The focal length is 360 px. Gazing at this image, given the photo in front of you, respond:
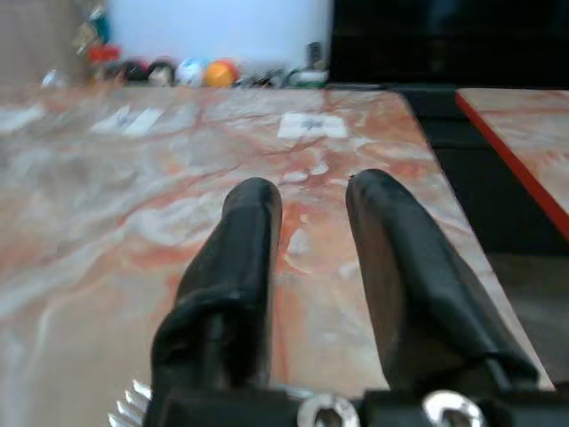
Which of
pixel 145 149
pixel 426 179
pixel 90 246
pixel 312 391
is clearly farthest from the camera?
pixel 145 149

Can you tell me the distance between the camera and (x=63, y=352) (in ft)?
0.748

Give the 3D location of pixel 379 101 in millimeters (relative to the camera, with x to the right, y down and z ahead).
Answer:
(175, -201, 663)

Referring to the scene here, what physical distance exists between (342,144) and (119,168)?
0.291m

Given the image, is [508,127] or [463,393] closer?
[463,393]

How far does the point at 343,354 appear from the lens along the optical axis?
226 millimetres

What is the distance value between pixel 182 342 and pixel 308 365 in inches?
6.81

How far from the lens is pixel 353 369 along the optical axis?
0.713 ft

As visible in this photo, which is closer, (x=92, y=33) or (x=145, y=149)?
(x=145, y=149)

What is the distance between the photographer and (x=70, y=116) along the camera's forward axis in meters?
0.605

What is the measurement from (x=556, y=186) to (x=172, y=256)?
390mm

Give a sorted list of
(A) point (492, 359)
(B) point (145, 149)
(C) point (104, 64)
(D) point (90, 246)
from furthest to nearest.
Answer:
(C) point (104, 64) > (B) point (145, 149) > (D) point (90, 246) > (A) point (492, 359)

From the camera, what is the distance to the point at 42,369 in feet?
0.718

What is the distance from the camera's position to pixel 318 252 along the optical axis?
0.308 metres

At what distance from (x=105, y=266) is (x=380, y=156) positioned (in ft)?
1.124

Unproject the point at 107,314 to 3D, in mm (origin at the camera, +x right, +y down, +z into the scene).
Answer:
(-125, 73, 253)

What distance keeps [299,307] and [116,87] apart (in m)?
0.703

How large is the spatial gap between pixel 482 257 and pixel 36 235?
39.6 cm

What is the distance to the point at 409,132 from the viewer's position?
1.752ft

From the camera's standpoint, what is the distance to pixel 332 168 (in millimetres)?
439

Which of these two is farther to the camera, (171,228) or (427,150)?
(427,150)

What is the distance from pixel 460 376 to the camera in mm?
68

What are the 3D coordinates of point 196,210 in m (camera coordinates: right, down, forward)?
(-0.089, 0.000, 0.363)
